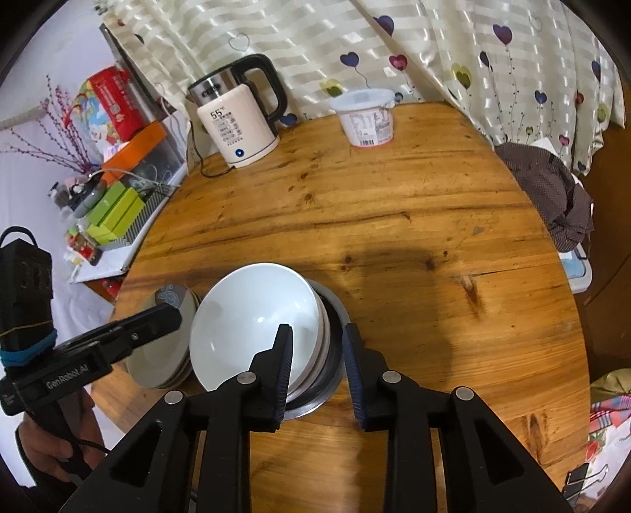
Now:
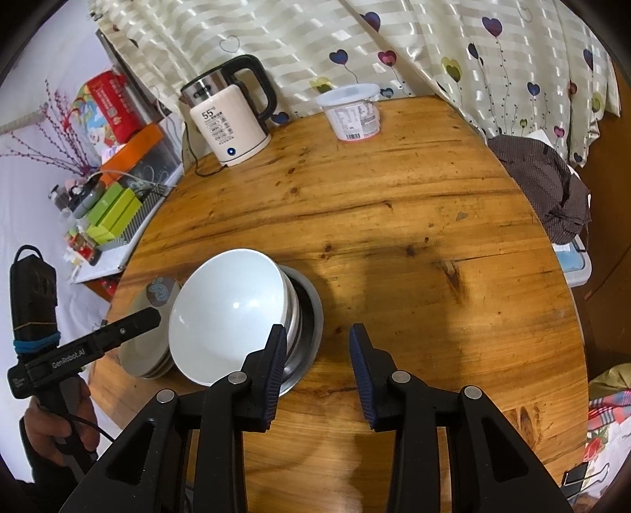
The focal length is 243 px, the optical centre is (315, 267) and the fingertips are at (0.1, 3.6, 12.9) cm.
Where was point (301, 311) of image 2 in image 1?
[329, 328]
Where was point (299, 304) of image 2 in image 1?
[327, 320]
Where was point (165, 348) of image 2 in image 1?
[180, 359]
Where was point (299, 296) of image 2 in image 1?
[325, 312]
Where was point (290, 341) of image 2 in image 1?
[315, 353]
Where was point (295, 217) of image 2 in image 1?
[311, 225]
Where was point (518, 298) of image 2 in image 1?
[531, 311]
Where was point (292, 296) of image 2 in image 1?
[323, 314]
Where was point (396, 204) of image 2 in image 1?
[414, 216]
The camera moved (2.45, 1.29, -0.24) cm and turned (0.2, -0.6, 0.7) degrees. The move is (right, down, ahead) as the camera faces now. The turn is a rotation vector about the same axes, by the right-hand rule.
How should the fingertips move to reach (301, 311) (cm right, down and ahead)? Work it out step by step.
Match in image 1: (329, 328)
Lens distortion: small
Corrected for the turn = (329, 328) rotated by (-0.2, 0.6, -0.7) degrees = (332, 329)
Disparity in x = 332 - 301 = 31 px
Pixels from centre = 332 - 315 = 17 px
Depth = (focal length × move right - pixels from centre × move ahead) / disparity = (243 × 2.45 - 17 × (-0.24)) / 31 = (595.35 - (-4.08)) / 31 = 599.43 / 31 = 19.3 cm
Right of the camera = (x - centre x) × depth / focal length = (301 - 315) × 19.3 / 243 = -1.1 cm
Down from the camera = (y - centre y) × depth / focal length = (311 - 267) × 19.3 / 243 = 3.5 cm
Offset = (right, down, depth) - fingertips = (-1.1, 3.5, 19.3) - (0.1, 3.6, 12.9) = (-1.2, -0.1, 6.4) cm
Would the fingertips close on that exact spot? no
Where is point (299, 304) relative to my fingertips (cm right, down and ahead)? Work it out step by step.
Match in image 1: (327, 320)
Lens distortion: small
Corrected for the turn = (327, 320) rotated by (-0.2, 0.6, -0.7) degrees = (330, 321)
Disparity in x = 330 - 299 = 31 px
Pixels from centre = 330 - 315 = 15 px
Depth = (focal length × move right - pixels from centre × move ahead) / disparity = (243 × 2.45 - 15 × (-0.24)) / 31 = (595.35 - (-3.6)) / 31 = 598.95 / 31 = 19.3 cm
Right of the camera = (x - centre x) × depth / focal length = (299 - 315) × 19.3 / 243 = -1.3 cm
Down from the camera = (y - centre y) × depth / focal length = (304 - 267) × 19.3 / 243 = 2.9 cm
Offset = (right, down, depth) - fingertips = (-1.3, 2.9, 19.3) - (0.1, 3.6, 12.9) = (-1.4, -0.7, 6.4) cm
Would the fingertips close on that exact spot? no
